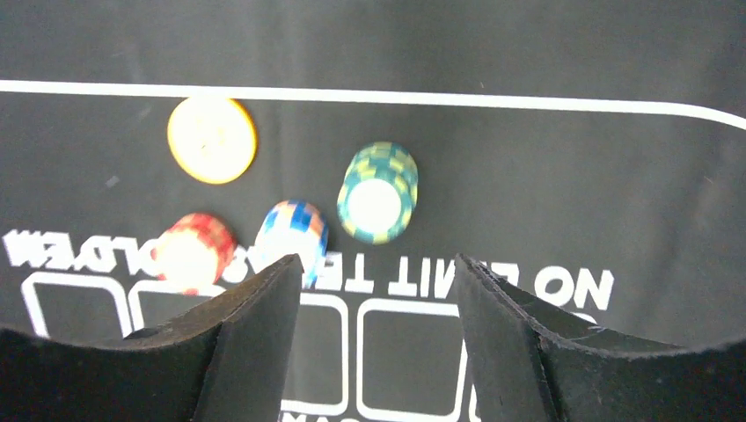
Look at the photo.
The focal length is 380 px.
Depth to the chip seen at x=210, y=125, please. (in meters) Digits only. 0.212
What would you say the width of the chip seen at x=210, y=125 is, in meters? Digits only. 0.052
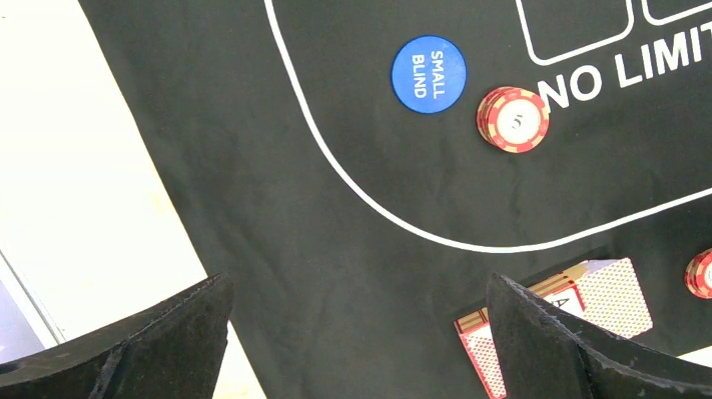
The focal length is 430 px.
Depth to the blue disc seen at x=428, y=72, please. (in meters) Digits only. 0.278
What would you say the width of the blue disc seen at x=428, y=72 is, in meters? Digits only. 0.048
